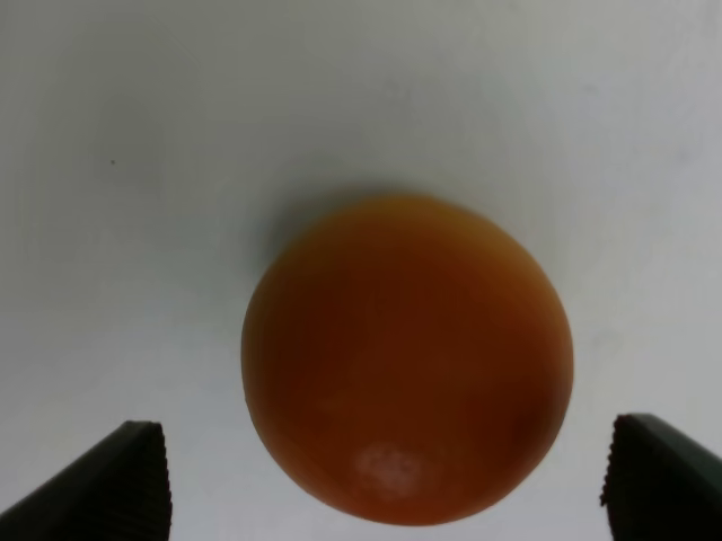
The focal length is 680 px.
Find the depth of the spot at (411, 150).
A) 0.031 meters B) 0.067 meters C) 0.145 meters
C
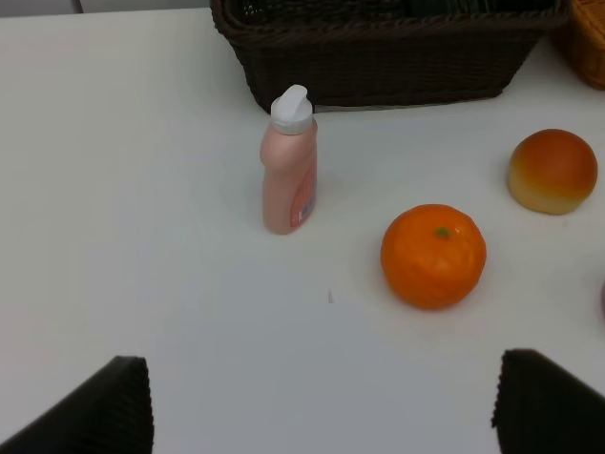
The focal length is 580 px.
Find the depth of the spot at (488, 229).
A) 0.461 meters B) 0.243 meters C) 0.068 meters D) 0.128 meters
A
